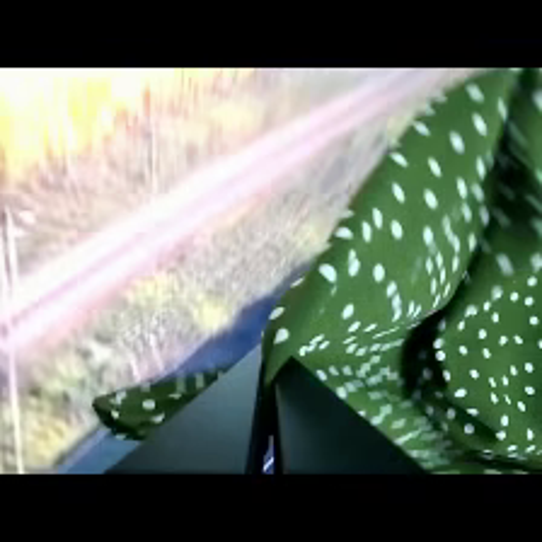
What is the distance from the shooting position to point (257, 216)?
13.00 inches

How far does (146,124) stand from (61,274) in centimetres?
9.1

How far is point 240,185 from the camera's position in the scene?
32.8cm

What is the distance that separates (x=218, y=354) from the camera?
33.2 cm

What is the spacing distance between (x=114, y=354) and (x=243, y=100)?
6.20 inches

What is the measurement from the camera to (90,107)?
0.301 meters

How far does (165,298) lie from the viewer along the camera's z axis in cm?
32.0

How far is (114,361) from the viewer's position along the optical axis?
31.4cm

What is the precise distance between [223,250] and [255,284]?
0.027m

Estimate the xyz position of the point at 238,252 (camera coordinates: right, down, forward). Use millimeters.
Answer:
(-8, -16, 330)

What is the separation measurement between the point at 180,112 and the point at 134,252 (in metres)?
0.080

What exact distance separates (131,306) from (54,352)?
46 mm

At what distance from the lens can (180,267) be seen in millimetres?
322

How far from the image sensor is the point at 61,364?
0.306 m

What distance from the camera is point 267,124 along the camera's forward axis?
13.01 inches

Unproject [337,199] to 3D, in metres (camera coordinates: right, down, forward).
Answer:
(0.050, -0.048, 0.345)

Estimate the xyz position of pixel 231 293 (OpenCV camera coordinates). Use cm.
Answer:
(-1.2, 0.8, 33.1)

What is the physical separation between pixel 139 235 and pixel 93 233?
0.94 inches
